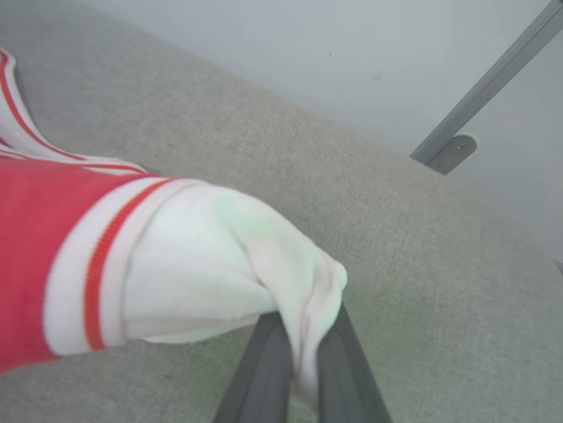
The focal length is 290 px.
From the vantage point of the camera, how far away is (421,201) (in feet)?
0.818

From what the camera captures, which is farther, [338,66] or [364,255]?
[338,66]

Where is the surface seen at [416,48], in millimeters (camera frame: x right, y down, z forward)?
(150, -181, 311)

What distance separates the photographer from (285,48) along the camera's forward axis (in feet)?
1.178

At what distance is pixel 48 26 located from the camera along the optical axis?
0.233m

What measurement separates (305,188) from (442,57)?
241 millimetres

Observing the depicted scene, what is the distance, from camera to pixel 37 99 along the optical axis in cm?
20.1

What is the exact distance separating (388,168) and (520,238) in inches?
5.84

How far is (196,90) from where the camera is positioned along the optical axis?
0.239 meters

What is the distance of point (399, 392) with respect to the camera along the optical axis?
176mm

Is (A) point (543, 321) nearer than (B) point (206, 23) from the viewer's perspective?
Yes

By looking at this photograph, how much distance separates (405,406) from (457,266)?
116mm

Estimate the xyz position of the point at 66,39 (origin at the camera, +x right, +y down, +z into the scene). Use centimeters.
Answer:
(-16.9, -13.6, 23.1)

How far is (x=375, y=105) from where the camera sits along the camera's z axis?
390 mm

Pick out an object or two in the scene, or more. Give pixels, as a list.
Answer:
- metal bar (485,95)

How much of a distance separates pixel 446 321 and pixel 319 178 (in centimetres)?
14.2

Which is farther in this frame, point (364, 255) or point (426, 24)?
point (426, 24)

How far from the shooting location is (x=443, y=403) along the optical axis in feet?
0.592
